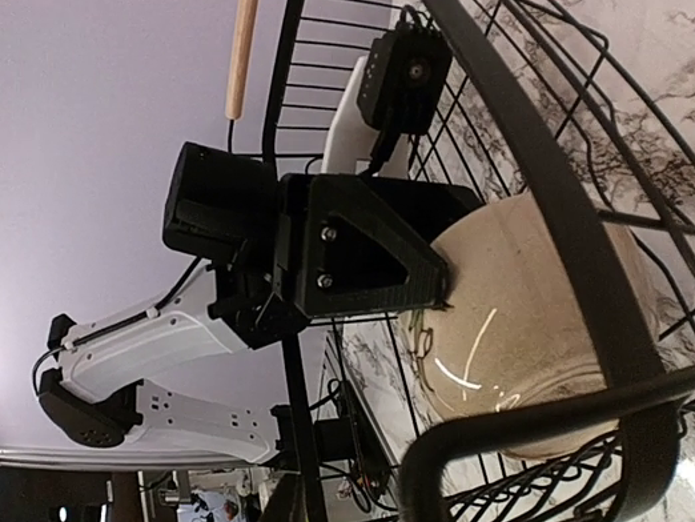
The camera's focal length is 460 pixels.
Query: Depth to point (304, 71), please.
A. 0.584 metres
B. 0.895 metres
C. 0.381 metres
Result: A. 0.584 metres
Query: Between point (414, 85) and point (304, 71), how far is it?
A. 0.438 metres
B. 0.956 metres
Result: A. 0.438 metres
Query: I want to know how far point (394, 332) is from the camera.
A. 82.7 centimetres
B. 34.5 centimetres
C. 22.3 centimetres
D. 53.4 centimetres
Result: D. 53.4 centimetres
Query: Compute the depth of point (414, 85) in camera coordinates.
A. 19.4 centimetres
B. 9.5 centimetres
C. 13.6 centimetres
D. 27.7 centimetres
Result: A. 19.4 centimetres
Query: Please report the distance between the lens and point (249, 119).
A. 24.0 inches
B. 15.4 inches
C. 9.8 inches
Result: A. 24.0 inches
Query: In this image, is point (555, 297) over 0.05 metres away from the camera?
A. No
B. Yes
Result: B. Yes
